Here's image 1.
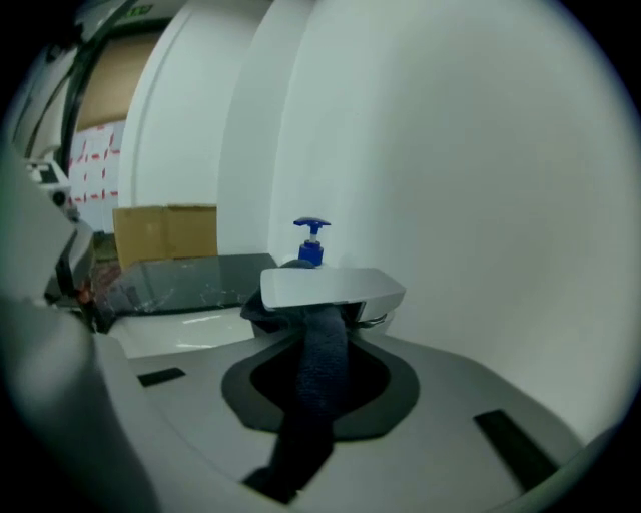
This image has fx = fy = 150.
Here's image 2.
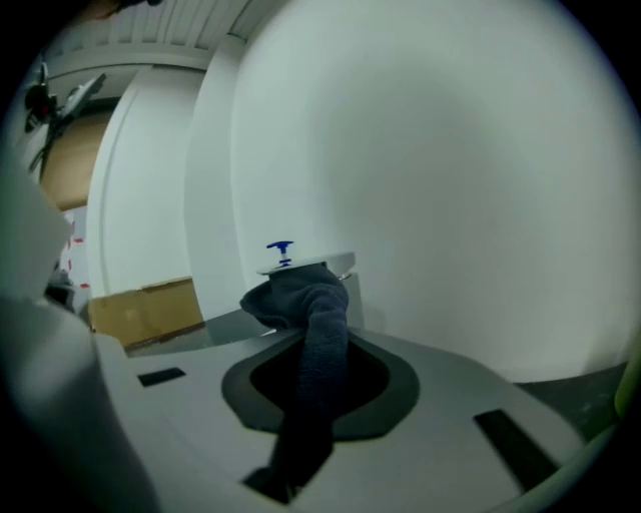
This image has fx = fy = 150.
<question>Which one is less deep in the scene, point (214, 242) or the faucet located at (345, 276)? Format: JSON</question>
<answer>{"value": "faucet located at (345, 276)"}</answer>
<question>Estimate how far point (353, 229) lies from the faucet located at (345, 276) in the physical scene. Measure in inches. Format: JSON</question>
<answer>{"value_in": 3.4}</answer>
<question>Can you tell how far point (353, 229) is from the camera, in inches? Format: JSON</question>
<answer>{"value_in": 8.5}</answer>
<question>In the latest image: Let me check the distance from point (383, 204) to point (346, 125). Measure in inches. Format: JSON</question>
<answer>{"value_in": 5.5}</answer>
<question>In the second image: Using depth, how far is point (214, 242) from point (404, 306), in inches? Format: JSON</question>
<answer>{"value_in": 25.3}</answer>
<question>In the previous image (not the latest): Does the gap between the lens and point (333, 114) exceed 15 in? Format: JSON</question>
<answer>{"value": false}</answer>
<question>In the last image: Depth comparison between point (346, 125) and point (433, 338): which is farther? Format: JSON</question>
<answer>{"value": "point (346, 125)"}</answer>
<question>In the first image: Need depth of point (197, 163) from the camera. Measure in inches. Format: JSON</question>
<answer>{"value_in": 23.2}</answer>
